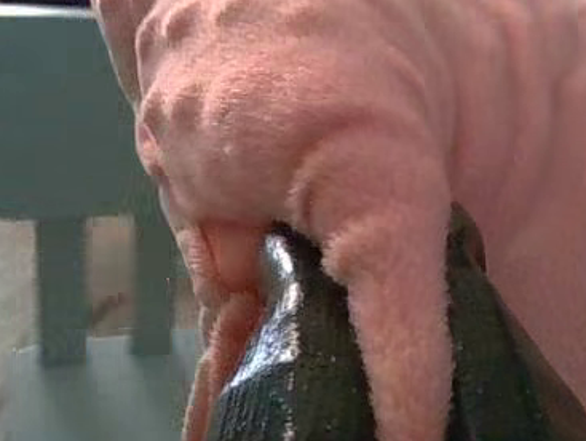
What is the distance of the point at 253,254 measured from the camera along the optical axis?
94mm

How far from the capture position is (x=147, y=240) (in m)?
0.662

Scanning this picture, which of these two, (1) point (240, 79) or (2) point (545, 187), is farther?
(2) point (545, 187)

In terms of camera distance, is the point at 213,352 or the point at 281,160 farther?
the point at 213,352

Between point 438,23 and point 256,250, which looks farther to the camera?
point 438,23

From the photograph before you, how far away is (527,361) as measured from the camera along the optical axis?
0.198ft

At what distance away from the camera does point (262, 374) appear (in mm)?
61

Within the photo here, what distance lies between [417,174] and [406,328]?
0.060 ft

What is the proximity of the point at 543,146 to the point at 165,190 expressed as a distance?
6.9 centimetres

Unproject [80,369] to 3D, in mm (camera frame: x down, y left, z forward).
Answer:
(153, 217, 678)

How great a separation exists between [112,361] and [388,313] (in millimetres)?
675

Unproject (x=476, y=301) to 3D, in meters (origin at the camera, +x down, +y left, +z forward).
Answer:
(0.008, -0.018, 0.064)

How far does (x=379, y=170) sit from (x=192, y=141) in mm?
33

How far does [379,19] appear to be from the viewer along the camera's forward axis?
0.328 feet

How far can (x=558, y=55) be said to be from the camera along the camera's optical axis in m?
0.130

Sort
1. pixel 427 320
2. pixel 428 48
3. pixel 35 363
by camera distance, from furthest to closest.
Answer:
pixel 35 363 > pixel 428 48 > pixel 427 320

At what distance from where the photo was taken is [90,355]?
2.269 ft

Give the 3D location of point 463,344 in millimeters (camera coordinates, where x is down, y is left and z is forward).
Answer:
(12, -16, 61)

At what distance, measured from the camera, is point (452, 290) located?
65 mm

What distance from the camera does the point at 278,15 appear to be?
0.306ft

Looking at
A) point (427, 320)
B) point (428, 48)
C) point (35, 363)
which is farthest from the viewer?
point (35, 363)

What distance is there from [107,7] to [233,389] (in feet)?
0.392
